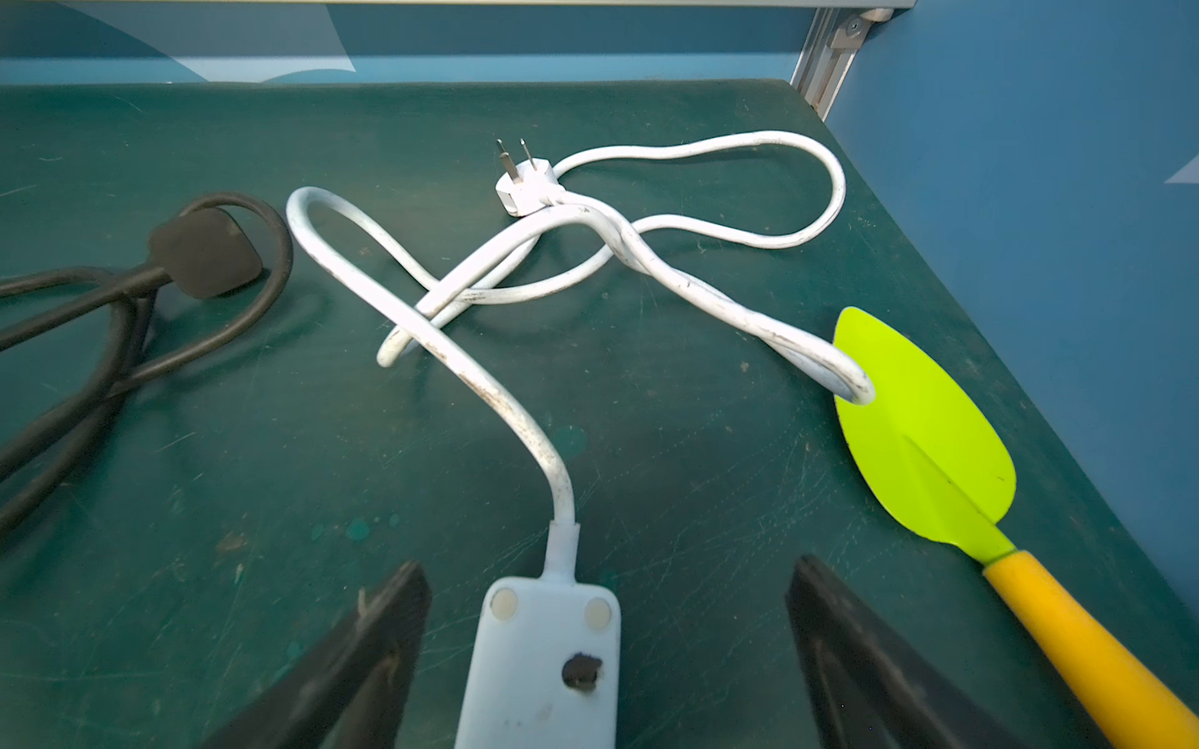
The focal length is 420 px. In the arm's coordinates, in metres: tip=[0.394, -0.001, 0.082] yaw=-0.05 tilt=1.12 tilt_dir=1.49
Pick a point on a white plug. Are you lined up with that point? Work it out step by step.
White plug: pixel (526, 188)
Going straight down, the gripper lands at: (597, 611)
Offset right in the picture ≈ -0.045 m
Offset up in the picture ≈ 0.210 m
Picture right, in the arm's axes = (cos(yaw), sin(yaw)) = (cos(-0.05), sin(-0.05)) = (0.999, -0.050)
Picture up, in the arm's axes = (-sin(yaw), cos(yaw)) = (0.050, 0.999)
Move = offset right · picture right + offset up · picture up = -0.045 · (0.999, -0.050) + 0.210 · (0.050, 0.999) = (-0.034, 0.212) m
Target = tip + move = (0.394, -0.001) + (-0.034, 0.212) = (0.360, 0.211) m
Distance to move = √((-0.034)² + 0.212²) = 0.215 m
Lined up (within 0.02 m)? 0.215 ≥ 0.02, so no
